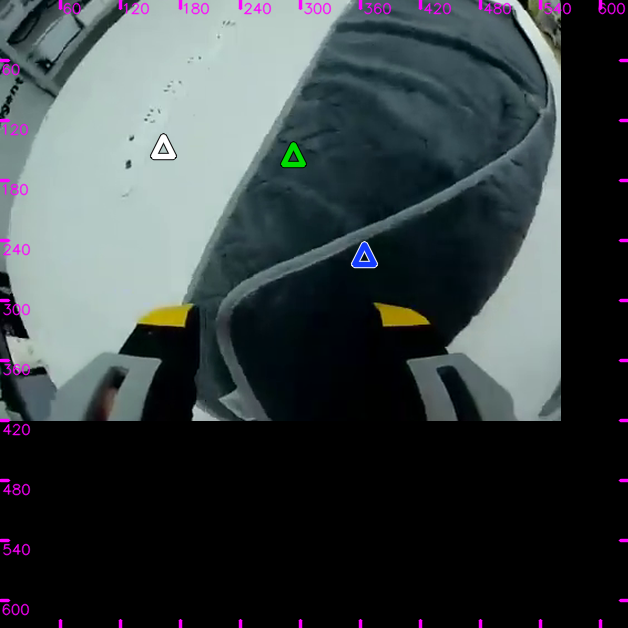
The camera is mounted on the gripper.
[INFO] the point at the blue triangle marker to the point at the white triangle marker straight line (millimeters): 205
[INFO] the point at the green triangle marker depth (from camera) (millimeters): 168
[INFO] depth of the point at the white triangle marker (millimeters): 209
